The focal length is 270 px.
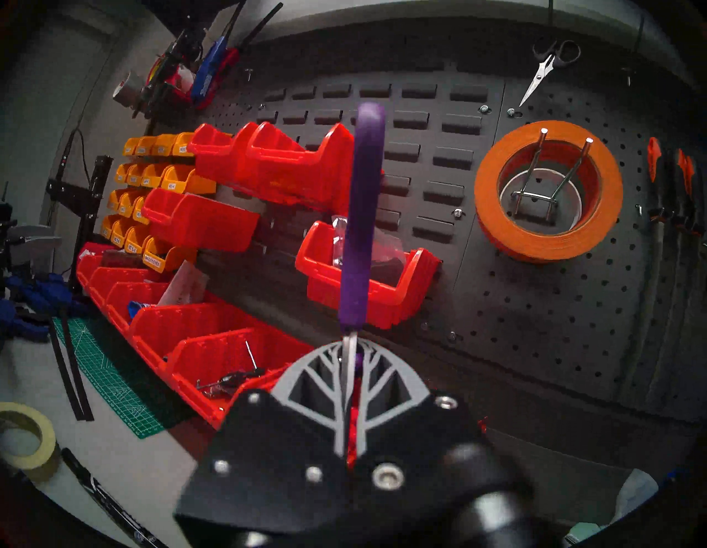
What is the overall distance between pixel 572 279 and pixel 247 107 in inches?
25.12

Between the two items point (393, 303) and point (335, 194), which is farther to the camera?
point (335, 194)

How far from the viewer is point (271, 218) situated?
0.47 meters

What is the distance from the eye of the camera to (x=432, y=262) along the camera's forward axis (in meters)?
0.28

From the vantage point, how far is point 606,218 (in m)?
0.17

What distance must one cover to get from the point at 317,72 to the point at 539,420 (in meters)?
0.64

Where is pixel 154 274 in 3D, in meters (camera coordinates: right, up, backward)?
(-0.397, -0.006, -0.512)

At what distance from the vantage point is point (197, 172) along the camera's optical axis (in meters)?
0.35

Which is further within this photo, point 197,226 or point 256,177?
point 197,226

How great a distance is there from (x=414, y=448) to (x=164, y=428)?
41.4 centimetres

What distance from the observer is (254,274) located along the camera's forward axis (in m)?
0.47

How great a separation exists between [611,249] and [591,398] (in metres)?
0.17

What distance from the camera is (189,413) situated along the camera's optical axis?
1.222 ft

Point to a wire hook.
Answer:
(538, 151)

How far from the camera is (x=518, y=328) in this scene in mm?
299

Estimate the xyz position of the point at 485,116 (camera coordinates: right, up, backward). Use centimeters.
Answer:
(18.4, 20.9, -33.3)

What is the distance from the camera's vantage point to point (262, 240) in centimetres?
47.0
